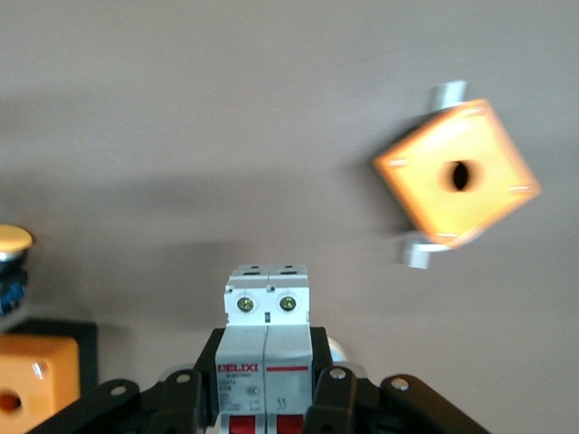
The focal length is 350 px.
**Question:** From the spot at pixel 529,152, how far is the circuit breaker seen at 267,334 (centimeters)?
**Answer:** The distance separating the spot at pixel 529,152 and the circuit breaker seen at 267,334 is roughly 28 centimeters.

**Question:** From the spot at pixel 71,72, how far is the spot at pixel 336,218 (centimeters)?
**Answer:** The distance separating the spot at pixel 71,72 and the spot at pixel 336,218 is roughly 25 centimeters.

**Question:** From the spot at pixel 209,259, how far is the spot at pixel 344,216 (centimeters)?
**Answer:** The distance separating the spot at pixel 209,259 and the spot at pixel 344,216 is roughly 13 centimeters.

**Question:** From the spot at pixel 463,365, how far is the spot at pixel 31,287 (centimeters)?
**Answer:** The distance separating the spot at pixel 463,365 and the spot at pixel 31,287 is roughly 41 centimeters.

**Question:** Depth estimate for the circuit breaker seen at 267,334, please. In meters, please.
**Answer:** Along the camera's viewing axis, the circuit breaker seen at 267,334 is 0.14 meters out.

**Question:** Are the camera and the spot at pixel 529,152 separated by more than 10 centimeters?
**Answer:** Yes

